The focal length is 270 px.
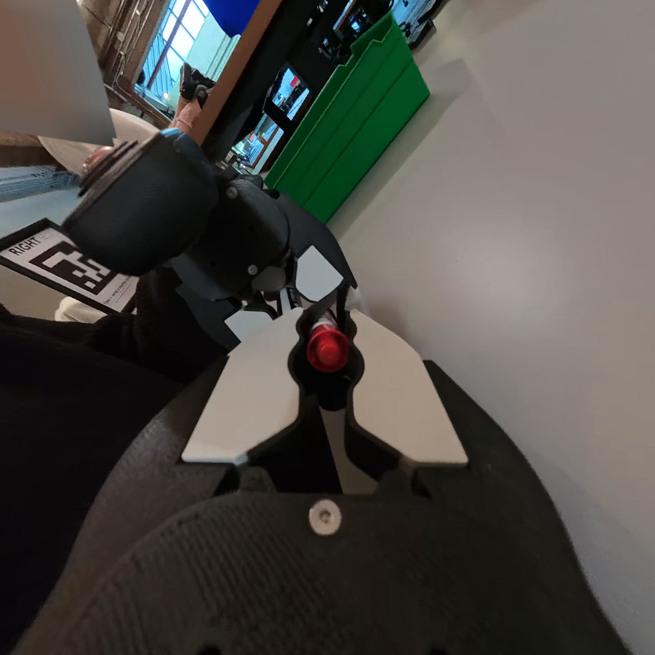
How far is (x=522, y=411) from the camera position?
0.433ft

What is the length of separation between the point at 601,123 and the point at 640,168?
0.05 metres

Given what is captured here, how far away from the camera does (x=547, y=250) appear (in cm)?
15.9

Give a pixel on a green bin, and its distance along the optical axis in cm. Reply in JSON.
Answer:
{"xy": [354, 117], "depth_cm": 37.9}

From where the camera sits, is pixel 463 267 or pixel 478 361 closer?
pixel 478 361

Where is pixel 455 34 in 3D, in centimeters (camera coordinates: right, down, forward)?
(19.5, -44.6, 41.8)

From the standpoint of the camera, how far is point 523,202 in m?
0.19

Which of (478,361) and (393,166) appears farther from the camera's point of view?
(393,166)

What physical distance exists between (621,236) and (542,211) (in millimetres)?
49

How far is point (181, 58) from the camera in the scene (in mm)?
4544

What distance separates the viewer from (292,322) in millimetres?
116

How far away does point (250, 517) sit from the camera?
0.05 m

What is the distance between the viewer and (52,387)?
24.3 centimetres

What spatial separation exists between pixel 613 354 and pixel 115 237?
19.0 centimetres

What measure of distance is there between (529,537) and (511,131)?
0.29m

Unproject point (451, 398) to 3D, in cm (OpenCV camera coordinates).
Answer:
(3.7, 2.1, 8.1)

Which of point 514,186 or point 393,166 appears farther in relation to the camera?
point 393,166

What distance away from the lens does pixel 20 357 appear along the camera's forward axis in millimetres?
246
